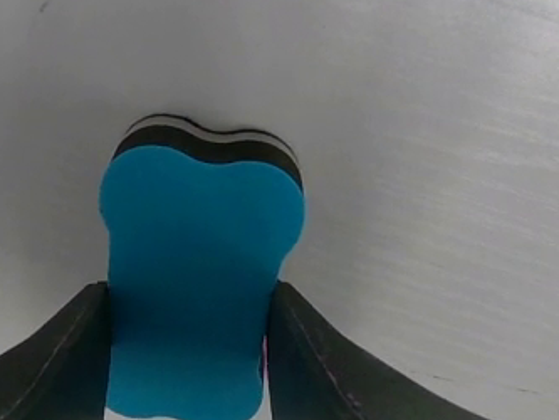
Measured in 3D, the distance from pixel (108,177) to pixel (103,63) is 24mm.
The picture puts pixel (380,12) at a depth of 127mm.
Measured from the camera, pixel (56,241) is 152mm away.
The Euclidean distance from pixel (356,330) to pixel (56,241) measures 76mm.
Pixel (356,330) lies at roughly 164mm from the camera.
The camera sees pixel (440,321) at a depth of 162mm.
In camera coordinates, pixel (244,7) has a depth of 126mm.
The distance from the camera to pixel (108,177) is 130mm.
